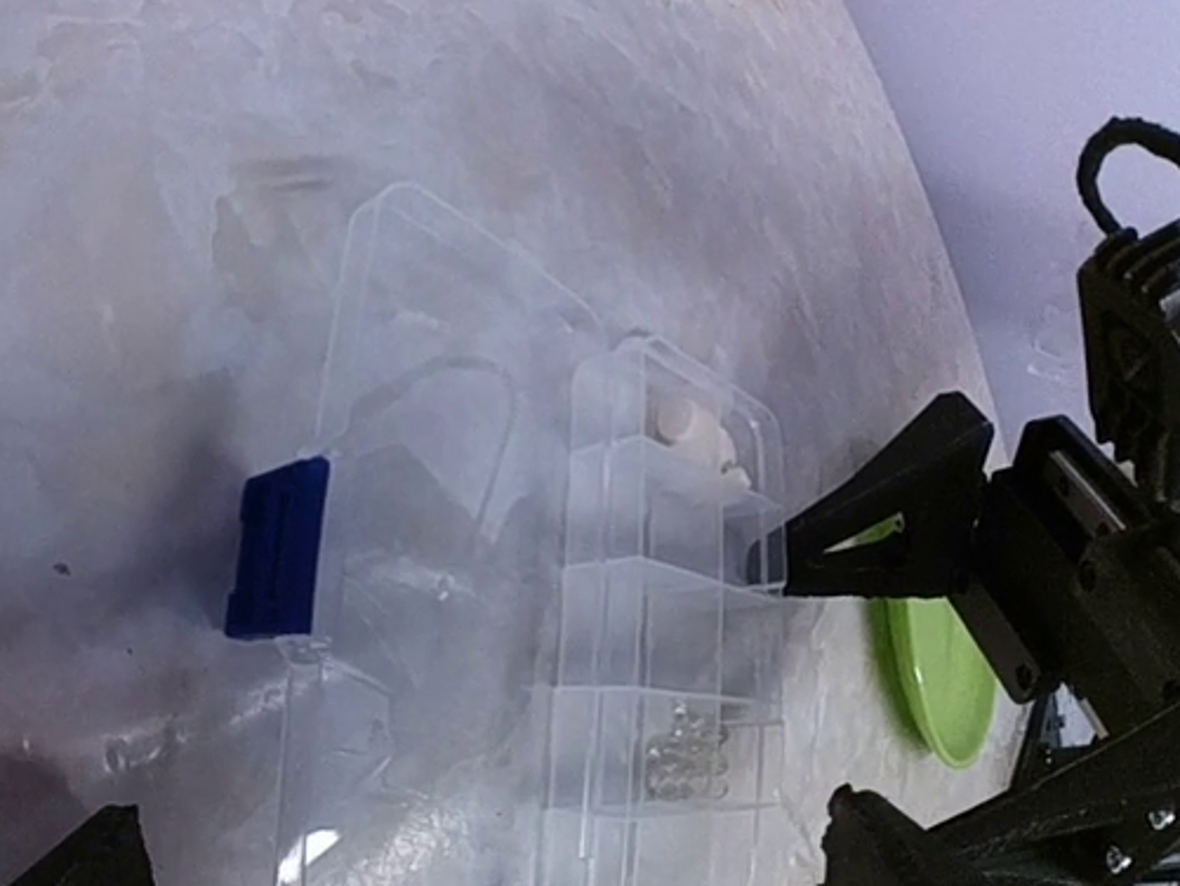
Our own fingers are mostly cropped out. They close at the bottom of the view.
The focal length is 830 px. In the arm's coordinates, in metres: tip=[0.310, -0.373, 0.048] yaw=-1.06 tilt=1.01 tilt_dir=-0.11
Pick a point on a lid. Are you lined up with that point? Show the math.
Lid: pixel (458, 345)
Going straight down, the gripper lands at: (320, 819)
Gap right in the picture: about 0.028 m
Gap up in the picture: about 0.089 m
Picture right, in the arm's axes = (cos(yaw), sin(yaw)) = (cos(-1.06), sin(-1.06)) = (0.489, -0.872)
Picture up, in the arm's axes = (-sin(yaw), cos(yaw)) = (0.872, 0.489)
Move = gap right * picture right + gap up * picture up = 0.028 * (0.489, -0.872) + 0.089 * (0.872, 0.489) = (0.091, 0.019) m
New position = tip + move = (0.310, -0.373) + (0.091, 0.019) = (0.401, -0.354) m
Length of the move = sqrt(0.091^2 + 0.019^2) = 0.093 m
Lined up (within 0.02 m)? 0.093 >= 0.02, so no
